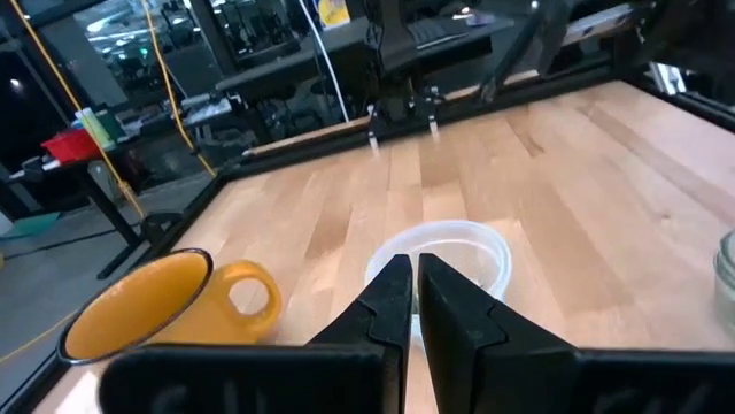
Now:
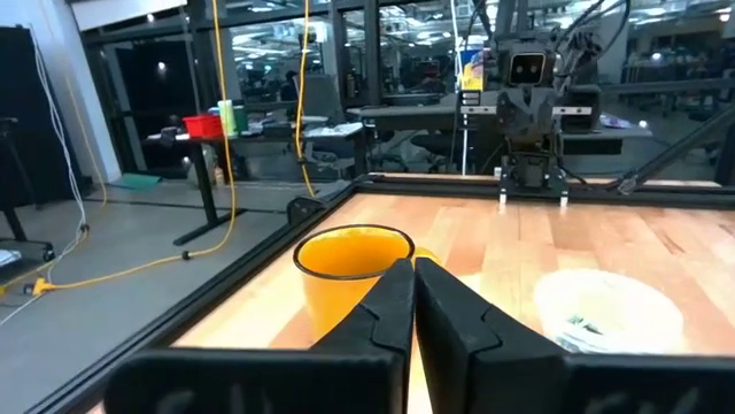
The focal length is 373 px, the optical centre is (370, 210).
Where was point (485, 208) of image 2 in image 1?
[356, 160]
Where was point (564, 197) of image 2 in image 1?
[432, 122]
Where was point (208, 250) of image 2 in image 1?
hidden
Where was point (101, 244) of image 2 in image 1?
[12, 308]
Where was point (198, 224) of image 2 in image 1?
[119, 249]
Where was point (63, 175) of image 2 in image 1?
out of view
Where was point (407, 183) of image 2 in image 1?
[278, 154]
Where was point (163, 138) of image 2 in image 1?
[28, 174]
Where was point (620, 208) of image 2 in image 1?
[489, 117]
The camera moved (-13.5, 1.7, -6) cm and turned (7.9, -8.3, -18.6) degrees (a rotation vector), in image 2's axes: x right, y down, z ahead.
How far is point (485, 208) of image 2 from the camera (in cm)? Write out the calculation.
Match in image 1: (356, 160)
Lens distortion: small
Corrected for the turn = (356, 160) rotated by (-7.9, 8.3, 18.6) degrees = (418, 218)
Parallax in x = 418 − 485 = -67 px
Pixels from centre = 418 − 370 = 48 px
Depth = (focal length × move right − pixels from centre × move ahead) / parallax = (373 × (-13.5) − 48 × (-6)) / (-67) = (-5035.5 − (-288)) / (-67) = -4747.5 / (-67) = 70.9 cm
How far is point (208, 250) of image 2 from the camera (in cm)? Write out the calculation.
Match in image 1: hidden, so can't triangulate
Depth ≈ 274.0 cm
